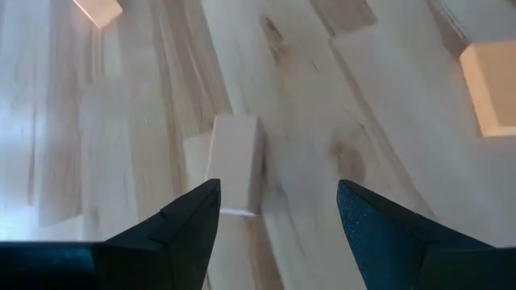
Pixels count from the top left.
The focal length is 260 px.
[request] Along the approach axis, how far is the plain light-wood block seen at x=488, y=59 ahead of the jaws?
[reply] 0.079m
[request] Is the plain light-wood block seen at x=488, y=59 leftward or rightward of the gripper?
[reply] right
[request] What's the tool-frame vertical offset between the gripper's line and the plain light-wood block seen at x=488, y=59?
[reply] 0.052m up
